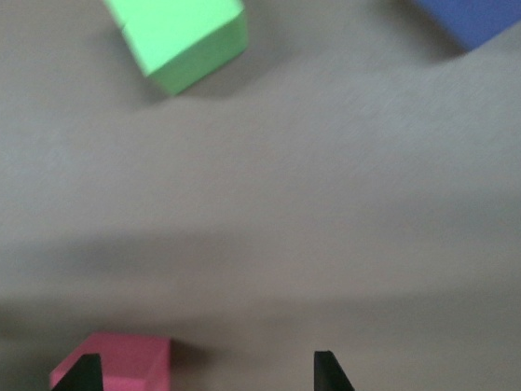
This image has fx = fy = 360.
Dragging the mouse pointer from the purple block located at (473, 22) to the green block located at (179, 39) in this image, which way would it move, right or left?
left
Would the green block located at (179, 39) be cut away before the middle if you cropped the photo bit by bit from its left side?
yes
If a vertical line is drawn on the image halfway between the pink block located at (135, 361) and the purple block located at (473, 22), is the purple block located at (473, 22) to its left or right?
right
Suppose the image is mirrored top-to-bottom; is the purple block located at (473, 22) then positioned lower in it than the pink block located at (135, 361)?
yes
